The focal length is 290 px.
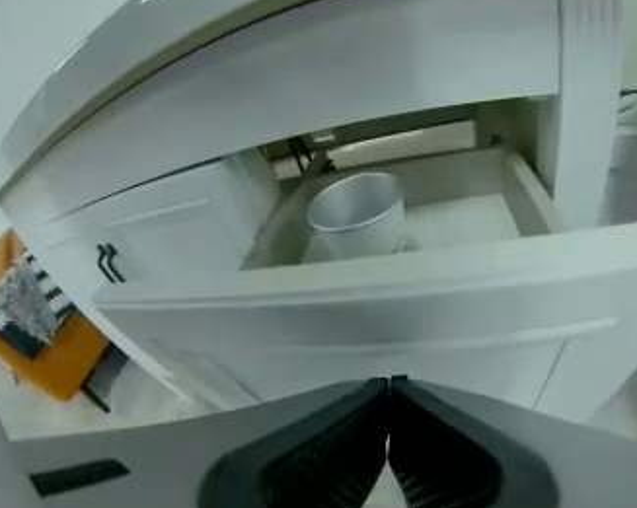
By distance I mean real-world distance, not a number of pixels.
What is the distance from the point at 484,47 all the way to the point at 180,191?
1.065 ft

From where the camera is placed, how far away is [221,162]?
28.6cm

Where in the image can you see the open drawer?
[412, 292]

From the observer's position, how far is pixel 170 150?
0.292 m

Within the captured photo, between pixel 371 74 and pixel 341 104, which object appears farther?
pixel 341 104

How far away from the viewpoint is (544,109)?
0.182 m

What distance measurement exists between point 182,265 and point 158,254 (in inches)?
1.54

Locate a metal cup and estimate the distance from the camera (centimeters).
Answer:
(355, 215), 27.5 centimeters

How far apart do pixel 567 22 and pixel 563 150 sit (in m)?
0.104

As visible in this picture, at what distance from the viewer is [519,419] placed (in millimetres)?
64

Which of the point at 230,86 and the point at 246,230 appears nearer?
the point at 230,86

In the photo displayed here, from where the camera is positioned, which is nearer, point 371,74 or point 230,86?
point 371,74

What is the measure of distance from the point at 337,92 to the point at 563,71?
17.4 cm

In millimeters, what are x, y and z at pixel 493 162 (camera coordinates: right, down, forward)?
(187, -100, 266)

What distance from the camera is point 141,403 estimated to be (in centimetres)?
95.7

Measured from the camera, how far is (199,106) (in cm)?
24.8

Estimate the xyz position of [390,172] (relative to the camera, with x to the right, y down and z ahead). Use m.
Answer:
(0.081, -0.095, 0.321)

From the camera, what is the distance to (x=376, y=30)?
16.6 centimetres

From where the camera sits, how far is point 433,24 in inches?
5.94
